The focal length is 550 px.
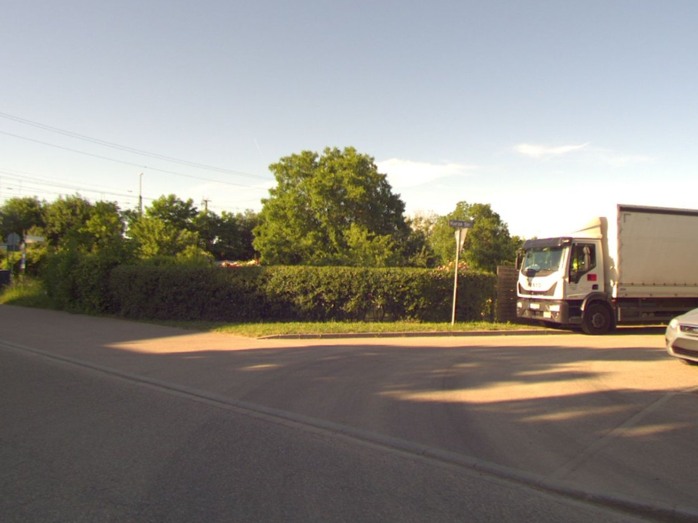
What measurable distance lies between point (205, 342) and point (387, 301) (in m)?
5.59

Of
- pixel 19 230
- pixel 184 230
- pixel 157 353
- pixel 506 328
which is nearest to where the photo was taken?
pixel 157 353

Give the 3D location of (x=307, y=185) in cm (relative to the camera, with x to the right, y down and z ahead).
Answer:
(-371, -669, 5019)

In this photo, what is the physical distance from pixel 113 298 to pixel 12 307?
9.85 m

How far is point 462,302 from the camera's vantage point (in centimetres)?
1681

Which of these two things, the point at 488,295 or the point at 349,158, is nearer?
the point at 488,295

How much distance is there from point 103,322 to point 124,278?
177 cm

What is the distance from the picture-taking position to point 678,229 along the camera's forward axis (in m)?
16.0

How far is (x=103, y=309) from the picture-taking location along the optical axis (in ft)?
62.3

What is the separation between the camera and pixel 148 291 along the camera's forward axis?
17.7 metres

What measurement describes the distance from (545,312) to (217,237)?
2715 inches

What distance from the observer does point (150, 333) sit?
15247mm

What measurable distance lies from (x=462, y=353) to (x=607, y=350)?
122 inches

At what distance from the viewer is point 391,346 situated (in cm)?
1266

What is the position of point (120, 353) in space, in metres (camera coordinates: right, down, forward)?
(-4.76, 1.85, 11.70)

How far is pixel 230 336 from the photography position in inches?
551

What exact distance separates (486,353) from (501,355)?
1.38 ft

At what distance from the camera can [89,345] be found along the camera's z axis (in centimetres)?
1301

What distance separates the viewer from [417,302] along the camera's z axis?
1656cm

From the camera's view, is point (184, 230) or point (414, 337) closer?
point (414, 337)

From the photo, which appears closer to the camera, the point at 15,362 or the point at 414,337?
the point at 15,362

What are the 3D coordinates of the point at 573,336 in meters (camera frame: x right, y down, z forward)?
(6.37, 2.06, 15.50)

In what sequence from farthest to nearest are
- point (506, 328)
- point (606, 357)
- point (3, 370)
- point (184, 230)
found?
point (184, 230) > point (506, 328) > point (606, 357) > point (3, 370)
